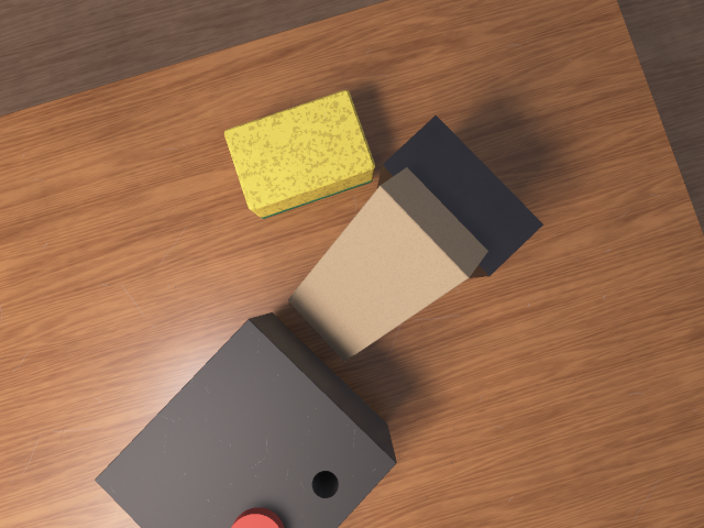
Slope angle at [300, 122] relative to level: 0 deg
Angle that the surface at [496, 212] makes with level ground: 0 deg
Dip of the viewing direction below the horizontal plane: 86 deg
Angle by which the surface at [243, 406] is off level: 0 deg
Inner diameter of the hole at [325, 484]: 0.017 m
